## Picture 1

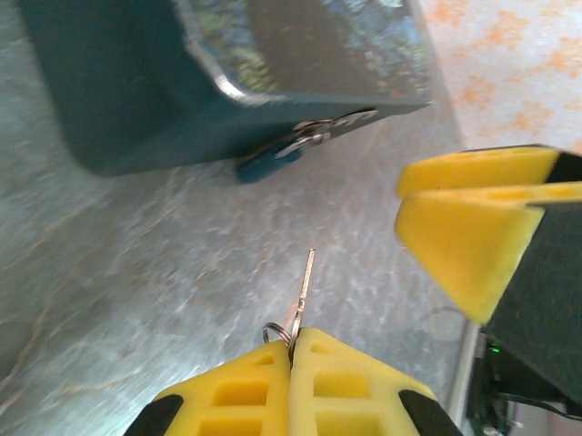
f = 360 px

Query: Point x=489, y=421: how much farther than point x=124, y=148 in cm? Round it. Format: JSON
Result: {"answer_cm": 29}
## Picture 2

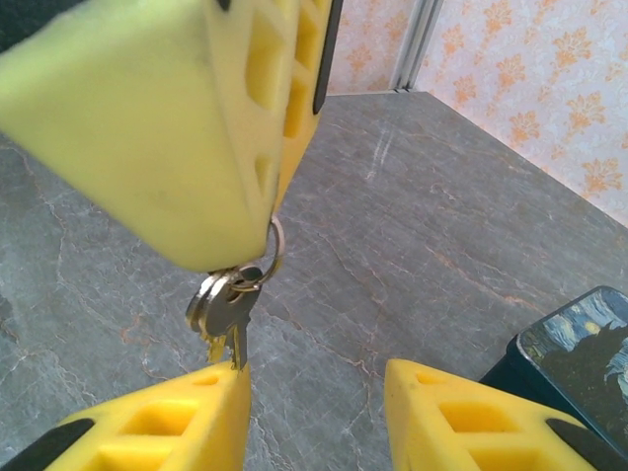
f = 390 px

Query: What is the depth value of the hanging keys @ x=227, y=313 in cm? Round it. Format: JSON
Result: {"answer_cm": 7}
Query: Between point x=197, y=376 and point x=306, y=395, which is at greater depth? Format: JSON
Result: {"answer": "point x=306, y=395"}
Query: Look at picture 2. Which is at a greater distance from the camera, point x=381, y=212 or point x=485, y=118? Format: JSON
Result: {"answer": "point x=485, y=118"}
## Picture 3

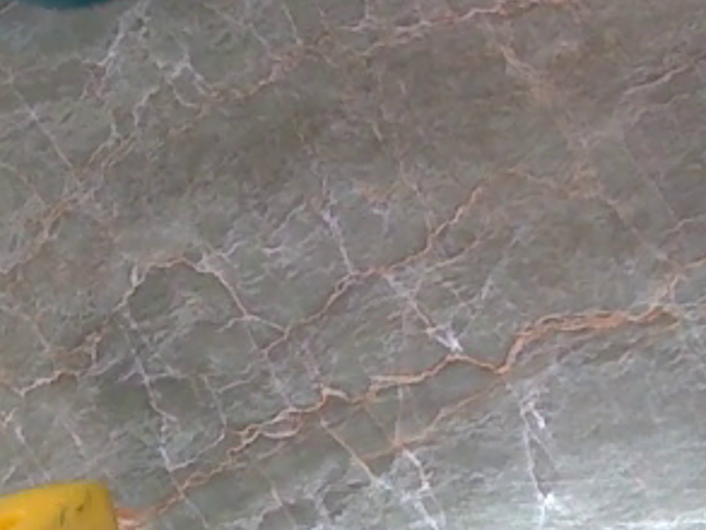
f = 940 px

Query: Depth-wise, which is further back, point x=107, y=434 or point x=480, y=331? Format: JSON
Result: {"answer": "point x=107, y=434"}
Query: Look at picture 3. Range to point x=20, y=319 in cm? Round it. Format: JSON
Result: {"answer_cm": 20}
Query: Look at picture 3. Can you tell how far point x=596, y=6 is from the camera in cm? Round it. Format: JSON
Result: {"answer_cm": 15}
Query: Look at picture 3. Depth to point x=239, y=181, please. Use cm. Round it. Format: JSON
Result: {"answer_cm": 18}
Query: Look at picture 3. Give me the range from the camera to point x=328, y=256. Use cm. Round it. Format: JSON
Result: {"answer_cm": 17}
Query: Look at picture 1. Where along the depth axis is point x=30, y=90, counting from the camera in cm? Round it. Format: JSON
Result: {"answer_cm": 11}
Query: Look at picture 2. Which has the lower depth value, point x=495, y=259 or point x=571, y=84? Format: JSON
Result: {"answer": "point x=495, y=259"}
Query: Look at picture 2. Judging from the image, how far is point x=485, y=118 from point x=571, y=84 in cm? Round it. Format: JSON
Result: {"answer_cm": 15}
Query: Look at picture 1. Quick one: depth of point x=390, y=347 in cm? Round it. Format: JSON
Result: {"answer_cm": 26}
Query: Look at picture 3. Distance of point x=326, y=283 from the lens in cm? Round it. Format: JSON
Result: {"answer_cm": 17}
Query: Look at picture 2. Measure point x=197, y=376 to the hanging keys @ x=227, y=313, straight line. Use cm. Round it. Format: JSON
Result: {"answer_cm": 2}
